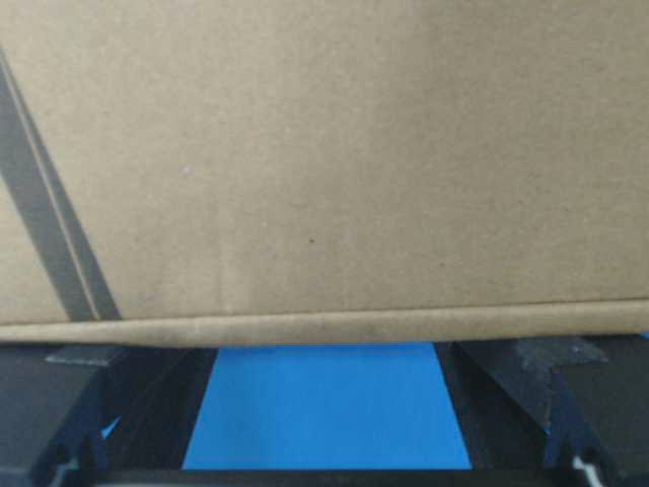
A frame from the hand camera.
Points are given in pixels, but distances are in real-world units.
Measured point to point, the point at [601, 166] and the point at [376, 185] are 30 mm apart.
The distance between the lens and the point at [601, 166] is 87 mm.
The camera's distance to the point at [245, 224] comes out to 91 mm.
The depth at the point at [552, 319] is 96 mm.
The estimated depth of the point at [376, 185] from the camera is 88 mm.
